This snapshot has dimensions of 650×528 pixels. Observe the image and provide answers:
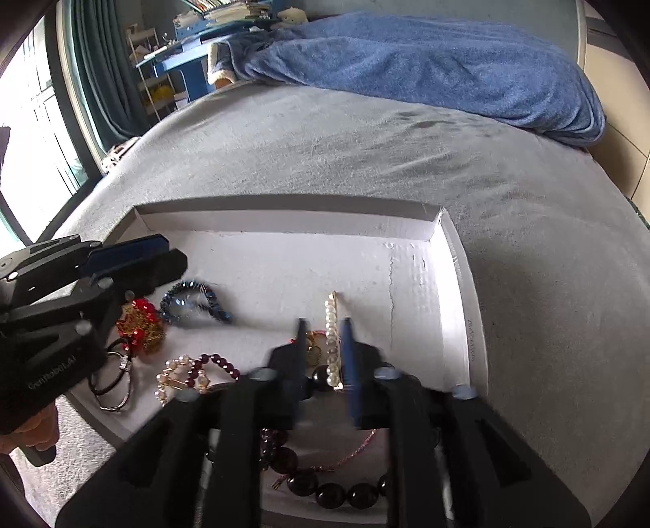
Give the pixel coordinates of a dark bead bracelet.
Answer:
[337,494]

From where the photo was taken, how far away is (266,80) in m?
0.66

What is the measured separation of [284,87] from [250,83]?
4.87 inches

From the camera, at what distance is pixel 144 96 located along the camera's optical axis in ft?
3.97

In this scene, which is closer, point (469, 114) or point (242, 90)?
point (469, 114)

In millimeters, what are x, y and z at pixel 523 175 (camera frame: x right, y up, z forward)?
(308, 138, 270)

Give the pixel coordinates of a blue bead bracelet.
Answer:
[195, 303]

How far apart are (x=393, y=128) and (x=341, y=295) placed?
0.32 metres

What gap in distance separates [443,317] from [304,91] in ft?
2.31

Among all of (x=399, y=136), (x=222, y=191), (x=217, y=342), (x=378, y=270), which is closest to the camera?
(x=217, y=342)

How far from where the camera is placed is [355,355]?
0.09 metres

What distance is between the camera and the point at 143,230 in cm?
21.8

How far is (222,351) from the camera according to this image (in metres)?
0.14

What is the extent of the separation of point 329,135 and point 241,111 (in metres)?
0.32

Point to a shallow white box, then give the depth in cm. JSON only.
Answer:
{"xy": [459, 284], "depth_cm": 12.7}

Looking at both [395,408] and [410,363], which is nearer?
[395,408]

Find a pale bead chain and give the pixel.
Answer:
(175, 378)

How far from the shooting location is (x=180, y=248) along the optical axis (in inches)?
7.99

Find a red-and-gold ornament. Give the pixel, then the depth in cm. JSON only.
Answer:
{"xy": [140, 325], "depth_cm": 14.3}

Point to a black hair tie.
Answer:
(116,382)

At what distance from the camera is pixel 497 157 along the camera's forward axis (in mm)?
301

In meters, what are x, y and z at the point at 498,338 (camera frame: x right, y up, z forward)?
(0.118, -0.048, 0.132)

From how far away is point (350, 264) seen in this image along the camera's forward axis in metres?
0.17
